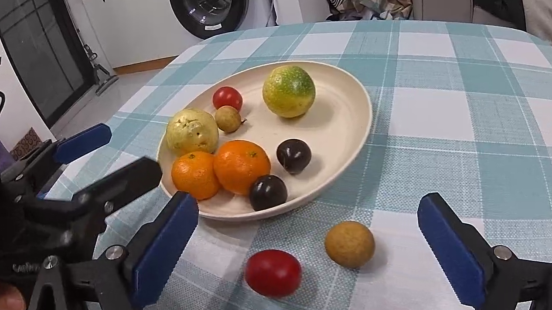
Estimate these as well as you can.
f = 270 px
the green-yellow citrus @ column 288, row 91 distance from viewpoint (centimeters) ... 22.3
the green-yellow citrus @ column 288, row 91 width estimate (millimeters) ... 47
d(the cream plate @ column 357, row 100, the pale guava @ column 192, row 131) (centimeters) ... 14.3
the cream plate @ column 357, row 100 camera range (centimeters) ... 23.1
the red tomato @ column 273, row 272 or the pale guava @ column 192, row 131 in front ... red tomato
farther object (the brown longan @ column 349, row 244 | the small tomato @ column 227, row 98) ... small tomato
